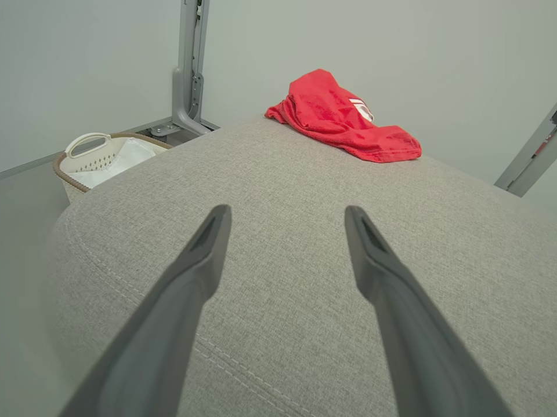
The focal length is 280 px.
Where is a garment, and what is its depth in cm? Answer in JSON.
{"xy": [326, 113], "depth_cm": 47.3}
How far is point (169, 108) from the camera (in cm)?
97.4
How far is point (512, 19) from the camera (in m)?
0.58
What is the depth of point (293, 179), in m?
0.33
